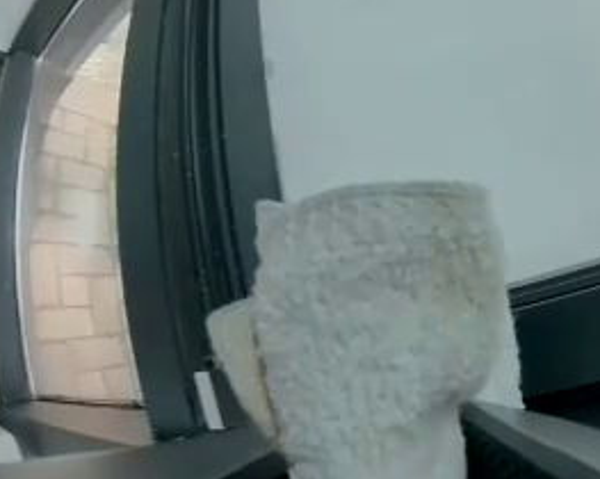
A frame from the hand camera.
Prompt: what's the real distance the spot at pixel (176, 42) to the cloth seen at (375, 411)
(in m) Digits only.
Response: 0.278

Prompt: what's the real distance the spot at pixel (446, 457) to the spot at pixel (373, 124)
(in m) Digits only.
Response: 0.197

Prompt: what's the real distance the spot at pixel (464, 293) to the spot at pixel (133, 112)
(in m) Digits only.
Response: 0.261

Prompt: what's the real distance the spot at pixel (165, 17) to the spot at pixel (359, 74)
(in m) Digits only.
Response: 0.167

